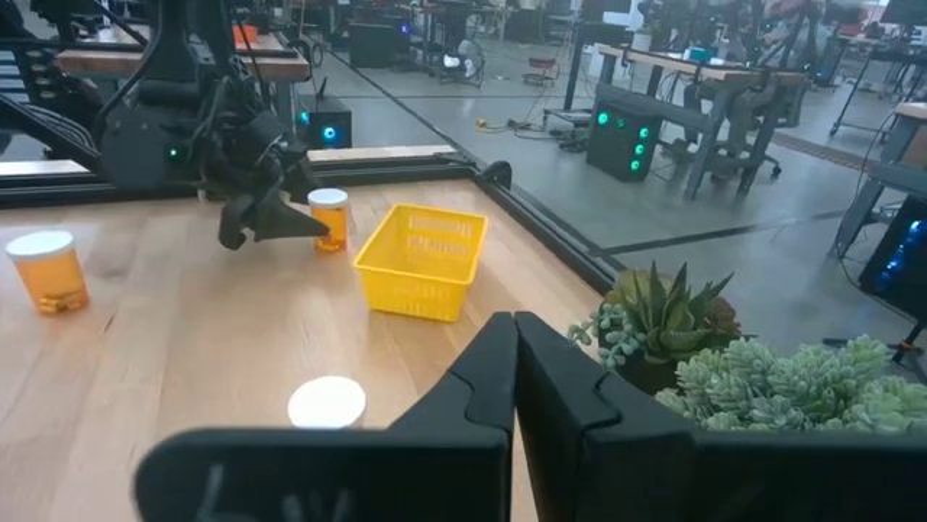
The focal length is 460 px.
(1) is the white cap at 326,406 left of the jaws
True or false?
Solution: True
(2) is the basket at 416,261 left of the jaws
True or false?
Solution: True
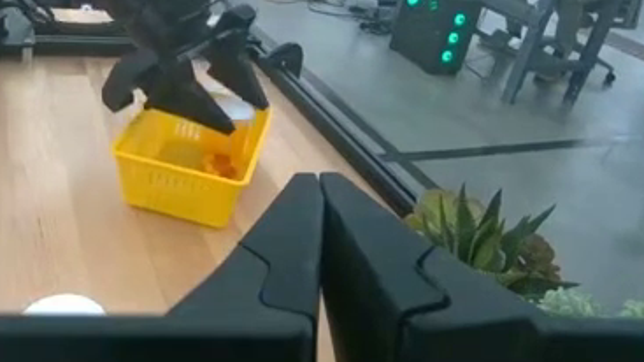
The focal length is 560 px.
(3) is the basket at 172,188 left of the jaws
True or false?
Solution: True
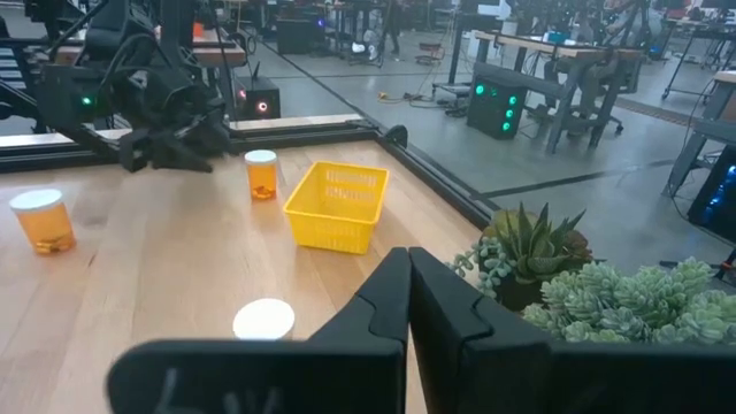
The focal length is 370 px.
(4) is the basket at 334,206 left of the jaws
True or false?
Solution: True
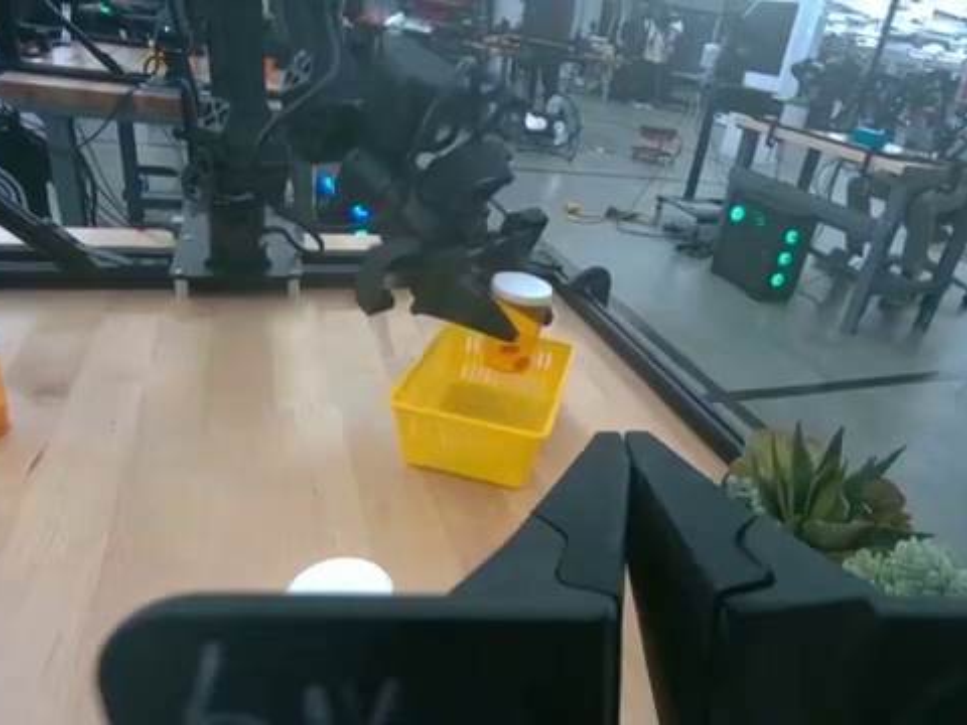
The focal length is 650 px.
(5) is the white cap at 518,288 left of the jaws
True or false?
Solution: True
